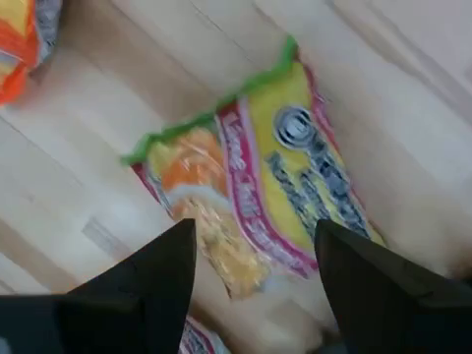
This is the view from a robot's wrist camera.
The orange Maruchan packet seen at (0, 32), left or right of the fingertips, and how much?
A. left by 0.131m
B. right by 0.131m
A.
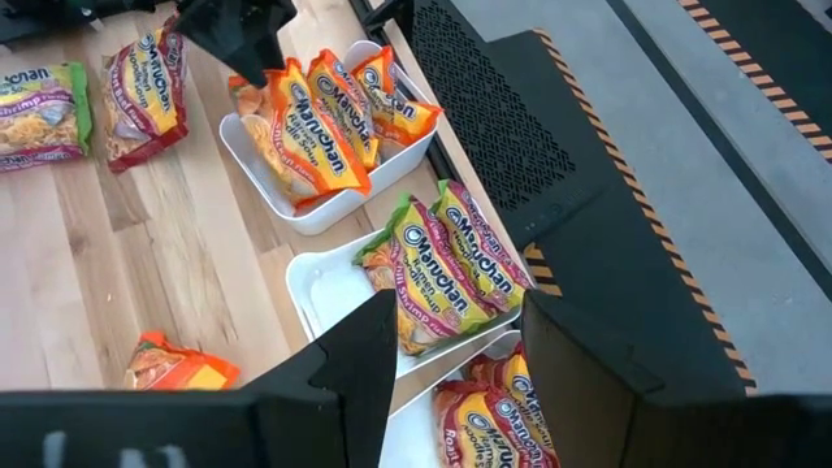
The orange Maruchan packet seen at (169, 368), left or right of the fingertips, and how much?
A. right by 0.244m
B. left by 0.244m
B.
